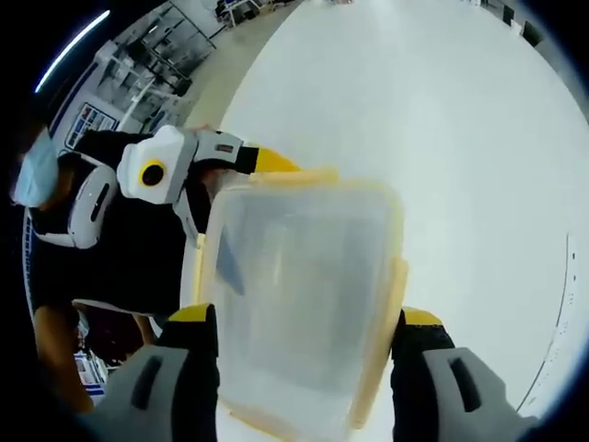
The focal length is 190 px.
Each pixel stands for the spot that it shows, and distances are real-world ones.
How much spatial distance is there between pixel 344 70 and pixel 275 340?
377 mm

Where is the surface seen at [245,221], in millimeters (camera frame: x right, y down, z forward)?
(-71, -3, 223)

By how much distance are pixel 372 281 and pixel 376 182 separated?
0.309ft

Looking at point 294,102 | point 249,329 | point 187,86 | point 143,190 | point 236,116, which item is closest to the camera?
point 143,190

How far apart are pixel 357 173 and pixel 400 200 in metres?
0.051

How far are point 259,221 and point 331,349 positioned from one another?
157mm

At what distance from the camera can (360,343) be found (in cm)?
15.2

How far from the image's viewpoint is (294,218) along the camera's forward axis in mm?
202

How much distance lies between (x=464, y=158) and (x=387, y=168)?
0.095 metres

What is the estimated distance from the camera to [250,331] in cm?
19.2

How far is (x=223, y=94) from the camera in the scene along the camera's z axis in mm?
1779

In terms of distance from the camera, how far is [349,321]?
0.527 feet

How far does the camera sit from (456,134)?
15.5 centimetres

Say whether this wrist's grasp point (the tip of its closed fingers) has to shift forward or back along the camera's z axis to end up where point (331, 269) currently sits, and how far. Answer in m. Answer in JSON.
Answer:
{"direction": "forward", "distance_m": 0.050}

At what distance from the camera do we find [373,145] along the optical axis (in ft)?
0.617

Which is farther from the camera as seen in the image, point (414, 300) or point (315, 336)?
point (315, 336)

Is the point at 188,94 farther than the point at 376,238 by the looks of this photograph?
Yes

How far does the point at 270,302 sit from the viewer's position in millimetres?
191

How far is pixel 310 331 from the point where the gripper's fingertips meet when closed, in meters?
0.066

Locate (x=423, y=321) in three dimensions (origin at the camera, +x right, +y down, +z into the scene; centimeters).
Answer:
(6.4, 5.2, 8.0)

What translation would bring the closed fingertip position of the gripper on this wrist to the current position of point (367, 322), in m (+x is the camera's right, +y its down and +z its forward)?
(0.046, 0.035, 0.027)

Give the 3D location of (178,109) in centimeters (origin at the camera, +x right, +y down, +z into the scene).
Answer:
(-184.0, -167.0, 199.9)

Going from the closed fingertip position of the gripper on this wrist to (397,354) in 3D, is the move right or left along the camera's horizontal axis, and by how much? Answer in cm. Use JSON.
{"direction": "right", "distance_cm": 3.5}

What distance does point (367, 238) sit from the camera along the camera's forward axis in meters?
0.172

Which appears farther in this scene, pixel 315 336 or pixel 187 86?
pixel 187 86

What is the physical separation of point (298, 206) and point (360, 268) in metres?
0.088

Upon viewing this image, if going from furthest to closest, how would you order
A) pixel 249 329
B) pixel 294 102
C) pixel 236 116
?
pixel 236 116, pixel 294 102, pixel 249 329
